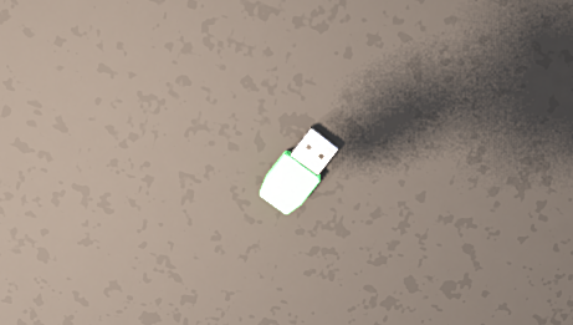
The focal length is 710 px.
From where this photo was taken, how far away is the USB stick seen at column 297, row 171, in inches? No need to be exact. Answer in a sentence.
From the viewpoint of this photo, the USB stick seen at column 297, row 171 is 10 inches away.
What's the spatial distance between the USB stick seen at column 297, row 171 and the point at column 234, row 32, in inches? No need to be exact. Answer in a sentence.
The real-world distance between the USB stick seen at column 297, row 171 and the point at column 234, row 32 is approximately 2 inches.
the depth at the point at column 229, row 13, in inches? No need to be exact. Answer in a sentence.
The distance between the camera and the point at column 229, row 13 comes out to 9 inches.
How far is the point at column 244, row 130 located from the point at column 475, row 138, in inches? No need to be exact. Answer in a sentence.
The estimated distance from the point at column 475, row 138 to the point at column 244, row 130 is 3 inches.
Looking at this photo, what's the depth of the point at column 505, row 216, in inches? No need to be exact. Answer in a sentence.
From where the picture was taken, the point at column 505, row 216 is about 10 inches away.
distance from camera to the point at column 47, row 169, in inches? No need to be exact. Answer in a sentence.
The range from the camera to the point at column 47, row 169 is 10 inches.
What's the camera depth reading for the point at column 475, row 138, in inches? No need to be exact. Answer in a sentence.
In camera coordinates, the point at column 475, row 138 has a depth of 10 inches.
Need depth of the point at column 244, row 130 from the camera. Report lengths in inches. No need to be exact. Answer in a sentence.
The picture puts the point at column 244, row 130 at a depth of 10 inches.
